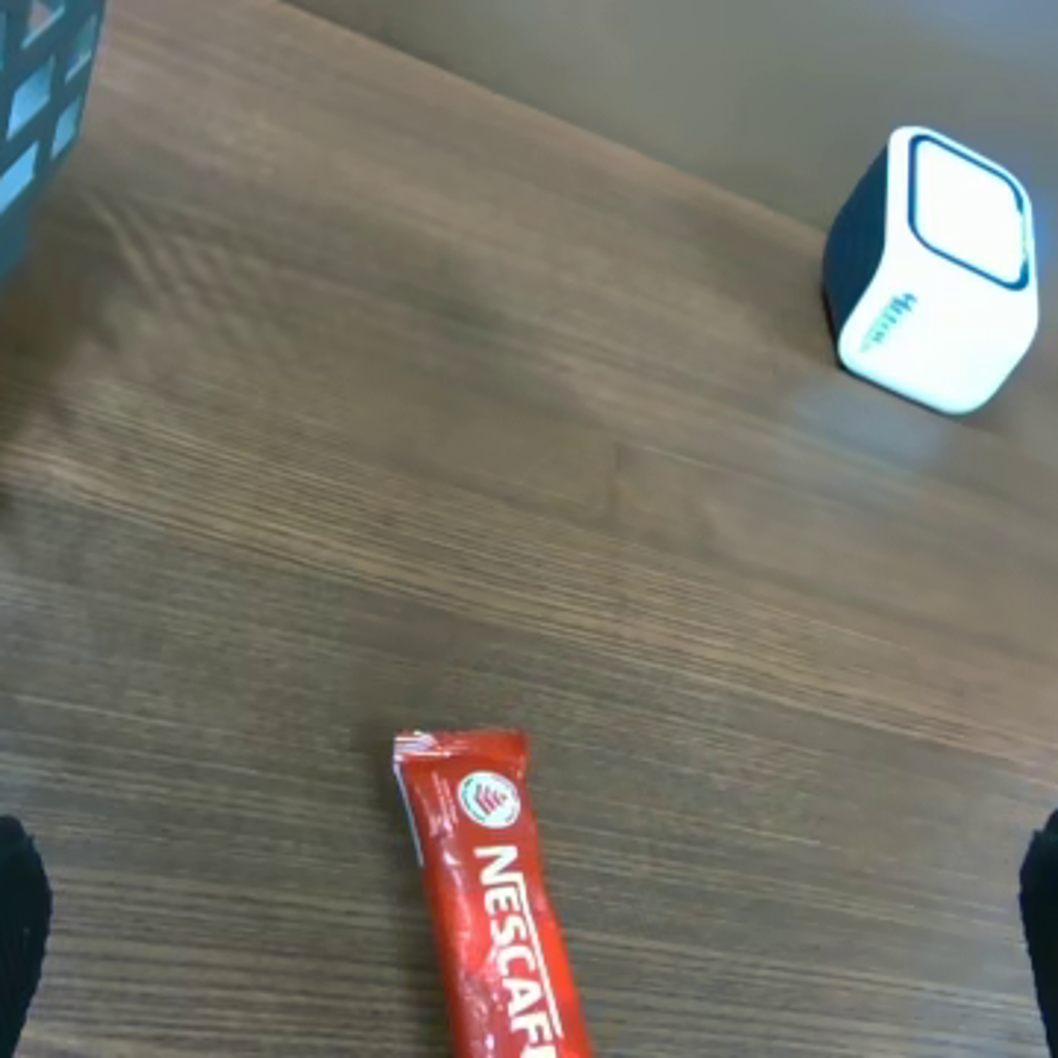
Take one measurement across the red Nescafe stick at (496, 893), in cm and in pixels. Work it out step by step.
Physical span ≈ 2.4 cm
Edges: (433, 908), (542, 884)
Span in pixels = √((542 - 433)² + (908 - 884)²) = 112 px
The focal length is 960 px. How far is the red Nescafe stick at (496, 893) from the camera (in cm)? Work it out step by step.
Distance from the camera = focal length × physical span / span in pixels = 960 × 2.4 / 112 = 20.6 cm
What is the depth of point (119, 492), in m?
0.250
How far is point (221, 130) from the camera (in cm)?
39.2
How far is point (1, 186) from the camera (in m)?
0.225
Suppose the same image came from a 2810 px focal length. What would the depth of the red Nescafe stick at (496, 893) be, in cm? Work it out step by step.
Distance from the camera = focal length × physical span / span in pixels = 2810 × 2.4 / 112 = 60.2 cm
